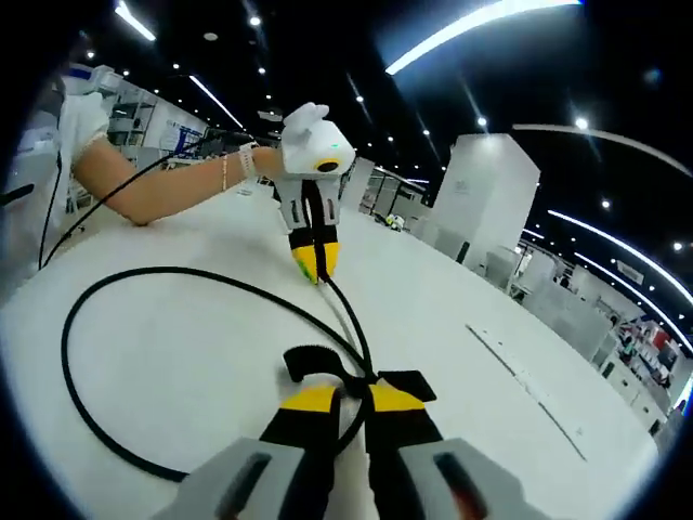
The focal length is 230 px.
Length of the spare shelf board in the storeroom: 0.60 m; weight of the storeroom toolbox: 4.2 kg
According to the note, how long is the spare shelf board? 0.60 m
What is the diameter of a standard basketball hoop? About 46 cm (18 inches)
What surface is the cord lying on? A white tabletop
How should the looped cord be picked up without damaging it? Grip it gently and lift it slowly, without kinking it or pulling hard on its ends.
What distance is there between the strap at [417, 382] and pixel [511, 228] (m)? Answer in JSON. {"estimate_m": 3.42}
Looking at this photo, is the strap at [417, 382] farther from the camera than pixel [208, 244]? Answer in JSON. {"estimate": false}
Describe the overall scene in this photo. A gripper with yellow and black fingertips reaches over a white table toward a looped cable, while a person's arm holds a second, similar device on the other side. Behind them is a large indoor space with a dark ceiling, bright strip lights and white furniture.
Let me know the depth of pixel [496, 308]. I need it in m. Answer in JSON. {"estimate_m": 0.51}
